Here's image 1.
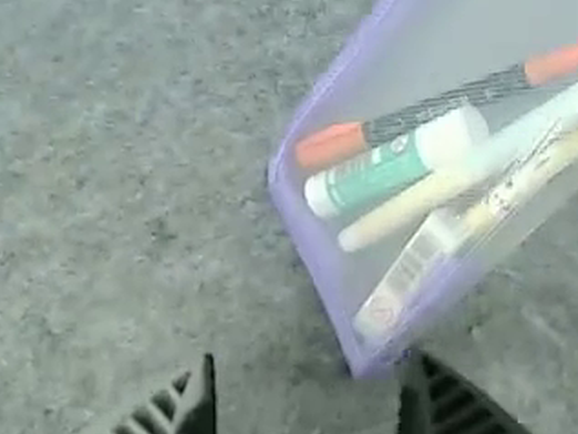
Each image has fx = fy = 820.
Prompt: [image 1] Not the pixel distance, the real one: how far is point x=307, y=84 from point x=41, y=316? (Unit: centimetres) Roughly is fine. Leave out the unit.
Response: 17

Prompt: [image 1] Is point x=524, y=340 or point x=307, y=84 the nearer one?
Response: point x=524, y=340

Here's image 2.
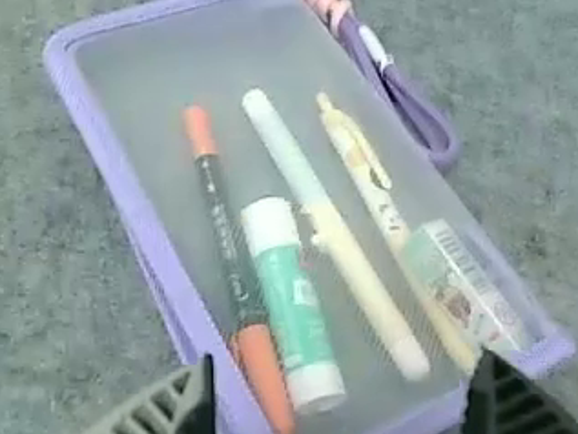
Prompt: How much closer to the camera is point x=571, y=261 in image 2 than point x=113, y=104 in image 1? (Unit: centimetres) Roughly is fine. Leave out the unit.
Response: 6

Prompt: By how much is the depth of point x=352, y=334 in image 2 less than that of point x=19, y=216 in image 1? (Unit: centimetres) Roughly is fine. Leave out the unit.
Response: 7

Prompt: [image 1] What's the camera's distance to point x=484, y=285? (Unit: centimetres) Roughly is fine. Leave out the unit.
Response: 35

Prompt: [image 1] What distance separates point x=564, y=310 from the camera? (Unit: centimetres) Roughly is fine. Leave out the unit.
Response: 34

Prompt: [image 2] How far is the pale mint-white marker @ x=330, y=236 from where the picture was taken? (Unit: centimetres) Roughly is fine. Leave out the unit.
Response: 34

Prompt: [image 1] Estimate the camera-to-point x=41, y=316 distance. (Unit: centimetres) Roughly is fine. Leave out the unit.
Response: 35

